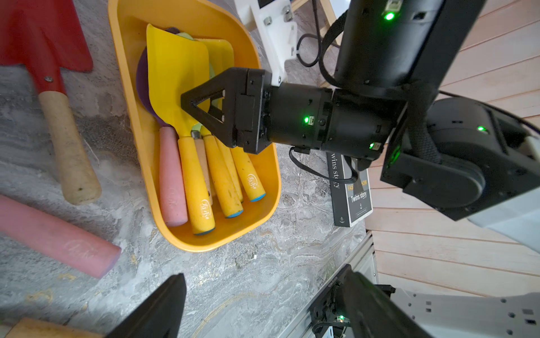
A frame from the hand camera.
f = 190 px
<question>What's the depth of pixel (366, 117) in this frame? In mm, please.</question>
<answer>145 mm</answer>
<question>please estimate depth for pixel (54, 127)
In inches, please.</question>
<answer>5.8 in</answer>
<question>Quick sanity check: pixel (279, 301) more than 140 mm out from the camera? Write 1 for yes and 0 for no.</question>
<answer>1</answer>
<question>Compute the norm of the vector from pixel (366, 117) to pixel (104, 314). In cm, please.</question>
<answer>28.3 cm</answer>
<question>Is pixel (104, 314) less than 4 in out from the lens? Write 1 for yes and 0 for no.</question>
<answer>0</answer>
